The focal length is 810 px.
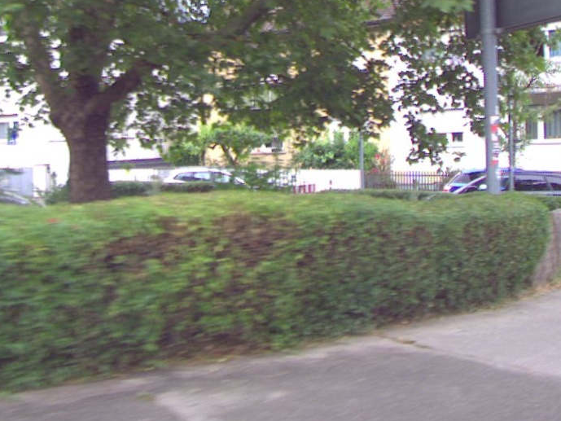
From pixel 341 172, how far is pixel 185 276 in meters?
24.1

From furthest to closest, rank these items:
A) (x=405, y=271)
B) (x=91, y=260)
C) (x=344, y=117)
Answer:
1. (x=344, y=117)
2. (x=405, y=271)
3. (x=91, y=260)

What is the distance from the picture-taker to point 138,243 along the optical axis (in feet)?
17.2

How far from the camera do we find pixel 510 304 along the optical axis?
860cm

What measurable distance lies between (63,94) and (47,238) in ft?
23.9

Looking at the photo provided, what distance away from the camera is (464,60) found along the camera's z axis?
12.9 metres

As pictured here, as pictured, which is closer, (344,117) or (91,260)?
(91,260)

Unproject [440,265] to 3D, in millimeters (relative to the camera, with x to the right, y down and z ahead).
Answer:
(1391, 460, 7436)

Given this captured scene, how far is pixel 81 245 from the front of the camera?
4.74m

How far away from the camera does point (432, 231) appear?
23.6ft

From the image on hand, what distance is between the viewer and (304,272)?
6185 mm

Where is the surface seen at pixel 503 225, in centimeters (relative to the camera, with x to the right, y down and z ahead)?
(211, 14, 807)

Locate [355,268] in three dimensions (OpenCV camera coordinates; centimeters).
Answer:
(57, 44, 652)

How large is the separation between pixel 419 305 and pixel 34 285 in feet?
12.9

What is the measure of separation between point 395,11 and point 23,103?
7.29m

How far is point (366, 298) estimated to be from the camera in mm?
6748

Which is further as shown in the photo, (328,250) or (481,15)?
(481,15)

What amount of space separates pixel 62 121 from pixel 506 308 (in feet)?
21.8

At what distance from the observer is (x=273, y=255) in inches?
231

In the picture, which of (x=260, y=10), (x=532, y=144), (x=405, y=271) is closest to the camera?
(x=405, y=271)

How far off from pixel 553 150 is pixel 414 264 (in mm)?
24633

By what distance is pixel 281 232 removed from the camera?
5970 millimetres
